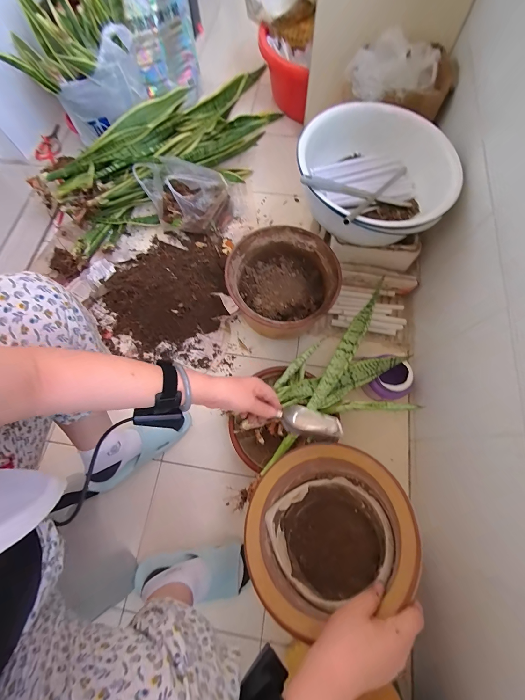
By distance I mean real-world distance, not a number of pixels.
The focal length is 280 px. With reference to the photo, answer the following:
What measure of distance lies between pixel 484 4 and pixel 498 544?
1.223m

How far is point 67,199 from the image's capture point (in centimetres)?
88.9

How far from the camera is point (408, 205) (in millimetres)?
694

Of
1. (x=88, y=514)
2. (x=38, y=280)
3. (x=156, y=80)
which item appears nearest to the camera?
(x=38, y=280)

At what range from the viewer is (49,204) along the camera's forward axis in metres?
0.886

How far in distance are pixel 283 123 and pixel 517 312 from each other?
3.432ft

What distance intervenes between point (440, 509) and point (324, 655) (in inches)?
15.23

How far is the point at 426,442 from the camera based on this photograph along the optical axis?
2.105ft

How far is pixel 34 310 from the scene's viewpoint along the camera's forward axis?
13.89 inches

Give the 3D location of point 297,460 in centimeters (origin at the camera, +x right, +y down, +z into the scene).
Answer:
(6.5, 20.8, 52.4)

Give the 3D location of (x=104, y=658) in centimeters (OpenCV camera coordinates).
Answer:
(-14.3, 27.8, 25.2)

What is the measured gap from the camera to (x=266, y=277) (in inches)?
27.97

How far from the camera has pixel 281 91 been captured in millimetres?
1116

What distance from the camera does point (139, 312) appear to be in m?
0.776

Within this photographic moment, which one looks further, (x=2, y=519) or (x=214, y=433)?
(x=214, y=433)

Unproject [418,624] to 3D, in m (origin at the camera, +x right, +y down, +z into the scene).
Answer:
(0.177, 0.313, 0.318)

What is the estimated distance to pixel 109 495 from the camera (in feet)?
2.130

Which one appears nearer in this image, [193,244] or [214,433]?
[214,433]

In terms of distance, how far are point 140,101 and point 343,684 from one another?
1.421 metres

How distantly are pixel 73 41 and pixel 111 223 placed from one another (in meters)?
0.447

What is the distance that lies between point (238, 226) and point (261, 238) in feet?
0.896

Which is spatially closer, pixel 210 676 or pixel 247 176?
pixel 210 676

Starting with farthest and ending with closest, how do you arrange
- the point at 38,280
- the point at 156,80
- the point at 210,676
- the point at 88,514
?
the point at 156,80
the point at 88,514
the point at 38,280
the point at 210,676
